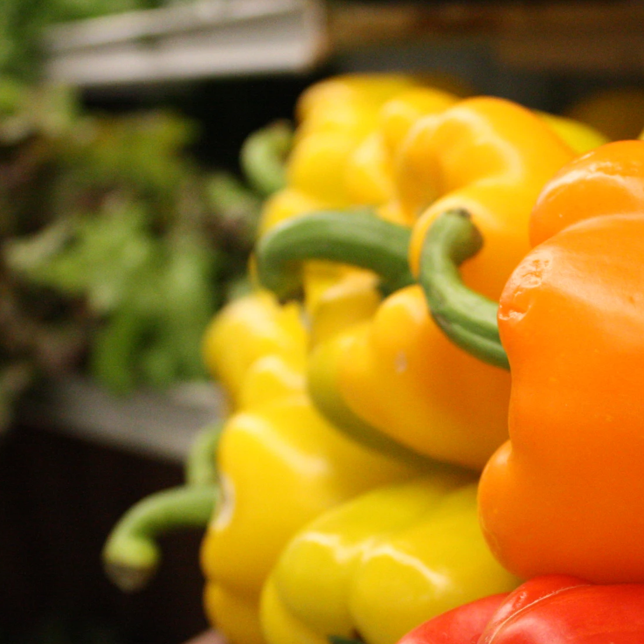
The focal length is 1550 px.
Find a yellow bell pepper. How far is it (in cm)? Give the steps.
Pixel: (252, 471)
Edge pixels: (207, 616), (295, 306)
Size in the image = √((295 - 207)² + (616 - 306)²) = 322 px
Physical size ≈ 8.6 cm
Depth = focal length × physical size / size in the image = 1550 × 8.6 / 322 = 41.4 cm
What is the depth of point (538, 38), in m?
0.543
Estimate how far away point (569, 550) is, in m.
0.298
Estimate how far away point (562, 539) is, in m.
0.298
